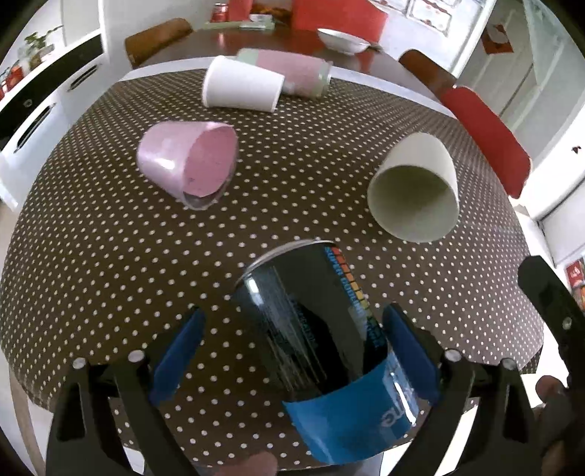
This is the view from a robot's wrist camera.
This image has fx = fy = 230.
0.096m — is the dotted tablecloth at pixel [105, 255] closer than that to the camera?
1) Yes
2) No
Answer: 2
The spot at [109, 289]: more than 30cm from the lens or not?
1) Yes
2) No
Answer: 2
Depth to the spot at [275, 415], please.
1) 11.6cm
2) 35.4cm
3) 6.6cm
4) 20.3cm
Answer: 1
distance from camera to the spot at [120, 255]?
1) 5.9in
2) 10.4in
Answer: 1
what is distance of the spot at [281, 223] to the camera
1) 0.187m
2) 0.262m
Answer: 1
